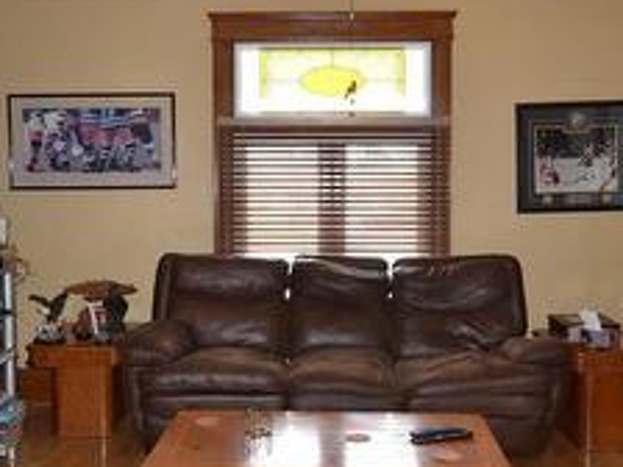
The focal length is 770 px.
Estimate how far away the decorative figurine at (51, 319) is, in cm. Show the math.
Edges: (58, 291), (58, 341)
Real span across the view: about 30.0 cm
Span in pixels = 341 - 291 = 50 px
Distance = focal length * real span / span in pixels = 770 * 30.0 / 50 = 462.0 cm
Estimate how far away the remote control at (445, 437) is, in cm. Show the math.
Edges: (410, 438), (473, 433)
Real span across the view: about 25.4 cm
Span in pixels = sqrt((473 - 410)^2 + (438 - 433)^2) = 63 px
Distance = focal length * real span / span in pixels = 770 * 25.4 / 63 = 310.4 cm
